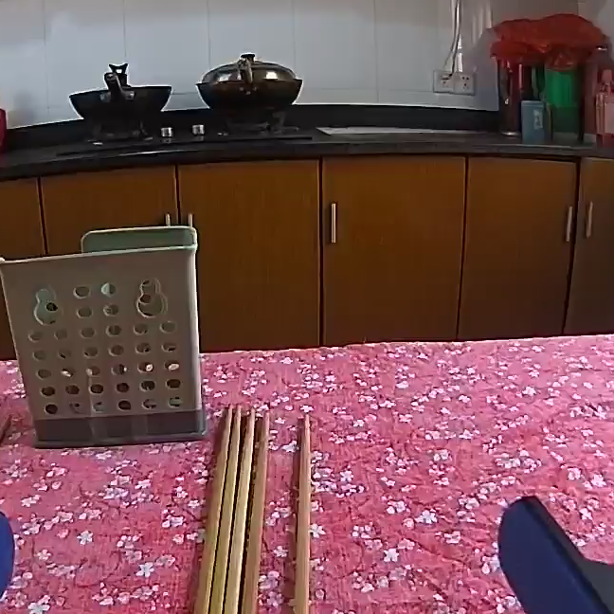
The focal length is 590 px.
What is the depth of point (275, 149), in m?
1.51
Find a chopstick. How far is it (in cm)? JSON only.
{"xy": [303, 460], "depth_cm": 39.2}
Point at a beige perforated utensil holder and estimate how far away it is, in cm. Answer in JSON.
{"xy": [103, 319], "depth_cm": 38.6}
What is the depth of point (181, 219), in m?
1.57
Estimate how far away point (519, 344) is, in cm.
58.4
